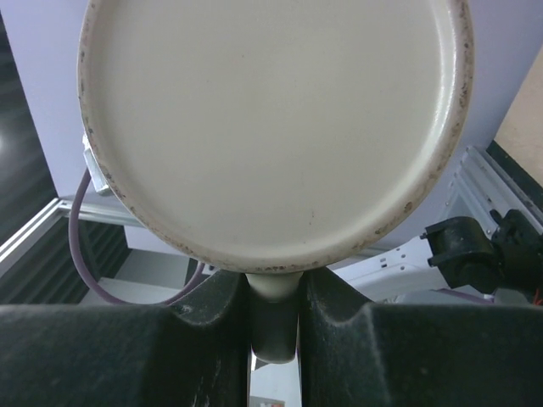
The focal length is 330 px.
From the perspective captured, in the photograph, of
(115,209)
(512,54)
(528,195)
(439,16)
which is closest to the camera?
(439,16)

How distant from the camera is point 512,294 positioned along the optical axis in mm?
456

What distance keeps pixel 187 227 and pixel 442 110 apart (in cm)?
7.3

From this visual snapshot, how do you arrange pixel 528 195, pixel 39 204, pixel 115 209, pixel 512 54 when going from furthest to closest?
pixel 39 204 > pixel 115 209 > pixel 512 54 > pixel 528 195

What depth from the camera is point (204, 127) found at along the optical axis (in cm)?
9.0

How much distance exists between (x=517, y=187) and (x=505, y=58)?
0.218 m

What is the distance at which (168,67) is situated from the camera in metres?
0.090

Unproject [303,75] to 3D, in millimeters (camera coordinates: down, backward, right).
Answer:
(-35, -88, 7)

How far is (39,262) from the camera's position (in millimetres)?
2706

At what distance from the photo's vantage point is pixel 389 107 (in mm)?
86

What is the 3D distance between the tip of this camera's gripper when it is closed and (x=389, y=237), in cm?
72.2

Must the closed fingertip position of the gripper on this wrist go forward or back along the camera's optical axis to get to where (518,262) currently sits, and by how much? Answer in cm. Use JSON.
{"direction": "forward", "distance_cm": 27.5}

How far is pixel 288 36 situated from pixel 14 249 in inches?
32.70

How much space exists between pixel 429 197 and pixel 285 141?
73.0 cm

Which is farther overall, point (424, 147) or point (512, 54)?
point (512, 54)

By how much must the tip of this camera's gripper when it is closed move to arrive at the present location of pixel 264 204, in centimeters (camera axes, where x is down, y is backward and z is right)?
(-1.7, 6.0, -0.2)

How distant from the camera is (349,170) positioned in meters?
0.087

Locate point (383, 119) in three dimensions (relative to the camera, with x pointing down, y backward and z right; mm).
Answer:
(-23, -86, 28)

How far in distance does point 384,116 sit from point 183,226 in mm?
61

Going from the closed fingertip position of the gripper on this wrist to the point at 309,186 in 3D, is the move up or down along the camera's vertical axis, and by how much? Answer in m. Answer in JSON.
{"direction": "up", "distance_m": 0.021}

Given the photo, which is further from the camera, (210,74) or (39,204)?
(39,204)

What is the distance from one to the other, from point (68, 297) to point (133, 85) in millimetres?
3603

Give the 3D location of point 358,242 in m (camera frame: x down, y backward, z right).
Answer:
(0.009, -0.087, 0.021)

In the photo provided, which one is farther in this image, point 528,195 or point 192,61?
point 528,195

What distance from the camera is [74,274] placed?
10.143 feet

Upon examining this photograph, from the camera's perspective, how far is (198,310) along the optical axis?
72 millimetres

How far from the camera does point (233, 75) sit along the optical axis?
0.089m
